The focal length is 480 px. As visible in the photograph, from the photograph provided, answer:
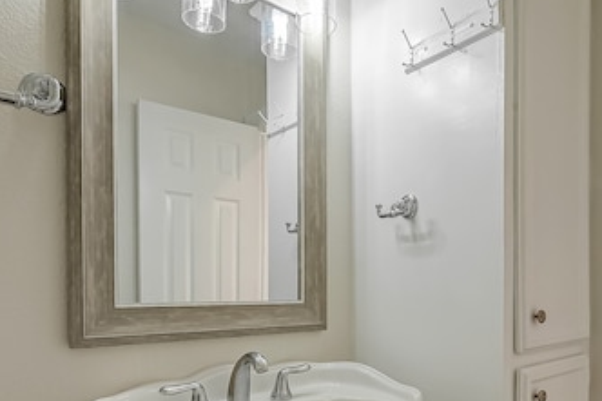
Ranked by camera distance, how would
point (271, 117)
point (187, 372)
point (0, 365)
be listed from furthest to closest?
point (271, 117) → point (187, 372) → point (0, 365)

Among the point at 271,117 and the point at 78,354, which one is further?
the point at 271,117

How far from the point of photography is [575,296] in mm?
1110

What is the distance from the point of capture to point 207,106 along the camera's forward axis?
1228mm

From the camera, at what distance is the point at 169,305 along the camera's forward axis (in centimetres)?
108

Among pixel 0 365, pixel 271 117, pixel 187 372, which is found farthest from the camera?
pixel 271 117

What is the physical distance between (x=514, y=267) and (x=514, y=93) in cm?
38

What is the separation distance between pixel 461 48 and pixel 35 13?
0.85 metres

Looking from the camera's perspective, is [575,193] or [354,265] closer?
[575,193]

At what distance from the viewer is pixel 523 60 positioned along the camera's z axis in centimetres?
104

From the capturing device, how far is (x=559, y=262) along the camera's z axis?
1.07 metres

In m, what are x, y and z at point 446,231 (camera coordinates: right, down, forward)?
(0.35, 0.08, 1.09)

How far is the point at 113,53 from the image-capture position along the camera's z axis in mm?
1071

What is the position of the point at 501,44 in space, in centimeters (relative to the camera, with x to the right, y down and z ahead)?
(44, -33, 102)

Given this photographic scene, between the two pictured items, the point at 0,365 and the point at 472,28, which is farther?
the point at 472,28

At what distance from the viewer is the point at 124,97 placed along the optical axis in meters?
1.09

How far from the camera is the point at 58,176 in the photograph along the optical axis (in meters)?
0.99

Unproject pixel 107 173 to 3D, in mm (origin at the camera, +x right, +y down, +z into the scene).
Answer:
(-368, -45, 1029)

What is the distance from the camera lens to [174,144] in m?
1.16

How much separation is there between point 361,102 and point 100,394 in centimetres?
98

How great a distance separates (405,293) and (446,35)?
0.63 meters

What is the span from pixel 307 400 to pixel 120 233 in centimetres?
54

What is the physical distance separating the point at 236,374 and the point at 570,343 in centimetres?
82
